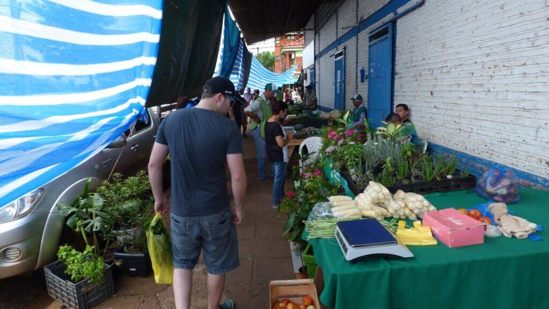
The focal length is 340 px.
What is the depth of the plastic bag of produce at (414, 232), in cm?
227.3
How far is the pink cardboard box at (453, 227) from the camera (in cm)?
220.3
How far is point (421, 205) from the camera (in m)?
2.674
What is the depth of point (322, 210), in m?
2.738
